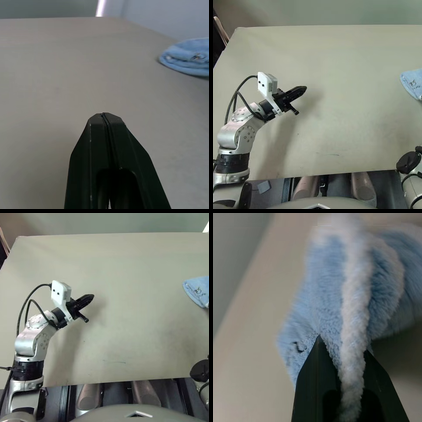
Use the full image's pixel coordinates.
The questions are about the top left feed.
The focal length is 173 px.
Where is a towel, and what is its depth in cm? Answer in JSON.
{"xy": [196, 56], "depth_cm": 36.6}
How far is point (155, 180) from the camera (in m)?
0.06
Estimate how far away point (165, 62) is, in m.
0.42
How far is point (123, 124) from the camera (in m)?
0.07
